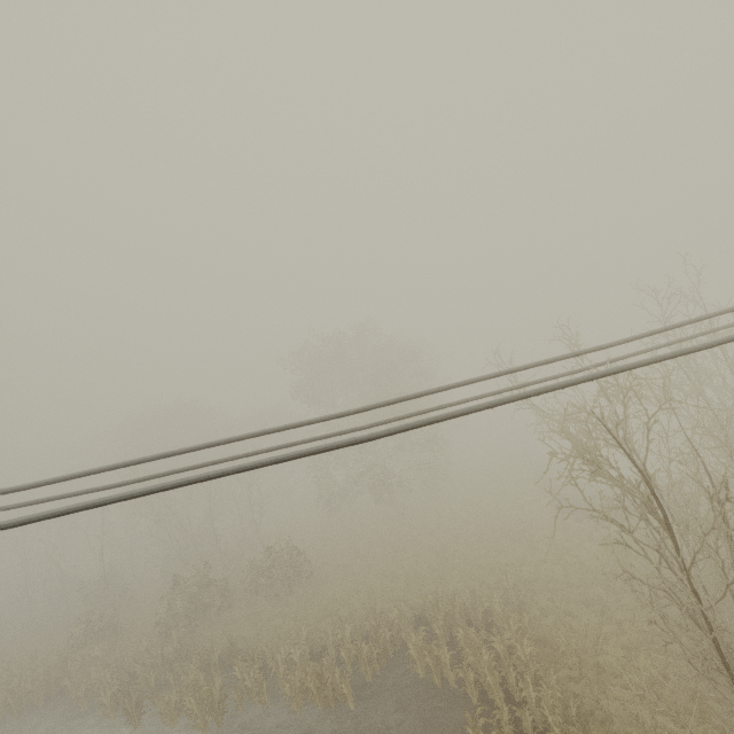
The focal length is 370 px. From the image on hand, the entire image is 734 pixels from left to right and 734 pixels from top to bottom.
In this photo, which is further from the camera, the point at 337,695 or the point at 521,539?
the point at 521,539

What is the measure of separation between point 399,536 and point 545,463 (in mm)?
17761

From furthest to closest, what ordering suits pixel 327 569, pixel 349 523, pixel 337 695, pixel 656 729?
1. pixel 349 523
2. pixel 327 569
3. pixel 337 695
4. pixel 656 729

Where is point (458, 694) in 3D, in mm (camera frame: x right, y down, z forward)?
(3383, 12149, 13617)

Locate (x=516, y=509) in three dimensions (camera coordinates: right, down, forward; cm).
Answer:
(1112, 1061, 2727)

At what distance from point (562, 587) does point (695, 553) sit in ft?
47.6

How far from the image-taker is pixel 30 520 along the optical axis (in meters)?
3.23

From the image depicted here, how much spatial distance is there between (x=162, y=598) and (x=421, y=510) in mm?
20752

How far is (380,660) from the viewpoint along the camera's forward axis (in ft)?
52.5

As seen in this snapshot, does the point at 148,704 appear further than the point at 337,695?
Yes

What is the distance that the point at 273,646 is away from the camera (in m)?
19.0

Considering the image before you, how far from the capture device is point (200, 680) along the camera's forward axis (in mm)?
17422

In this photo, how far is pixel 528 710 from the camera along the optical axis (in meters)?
12.2

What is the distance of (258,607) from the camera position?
79.4ft

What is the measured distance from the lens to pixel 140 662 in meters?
19.8

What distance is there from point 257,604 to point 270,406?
3329cm

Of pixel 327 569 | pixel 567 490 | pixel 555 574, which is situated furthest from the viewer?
pixel 567 490

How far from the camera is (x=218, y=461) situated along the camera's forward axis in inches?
232

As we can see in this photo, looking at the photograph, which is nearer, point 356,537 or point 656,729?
point 656,729

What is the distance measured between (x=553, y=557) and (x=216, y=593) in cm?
2134

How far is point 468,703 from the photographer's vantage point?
1312 cm
